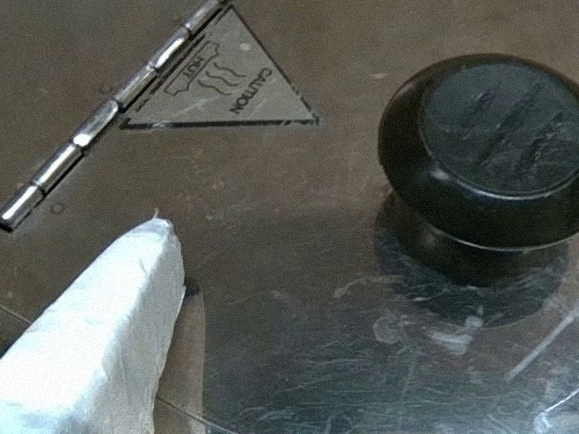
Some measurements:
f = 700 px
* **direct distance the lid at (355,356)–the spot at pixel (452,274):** 2.5 cm
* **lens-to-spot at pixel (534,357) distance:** 12.2 cm
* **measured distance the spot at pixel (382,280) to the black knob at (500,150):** 3.3 cm
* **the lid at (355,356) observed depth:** 12.6 cm
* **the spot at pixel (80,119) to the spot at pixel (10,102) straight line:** 1.7 cm
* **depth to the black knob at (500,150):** 12.0 cm
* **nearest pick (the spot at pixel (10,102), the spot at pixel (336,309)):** The spot at pixel (336,309)
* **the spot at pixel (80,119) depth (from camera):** 16.2 cm
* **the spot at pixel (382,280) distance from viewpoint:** 13.3 cm
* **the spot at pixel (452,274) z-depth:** 13.1 cm
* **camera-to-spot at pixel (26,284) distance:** 14.0 cm
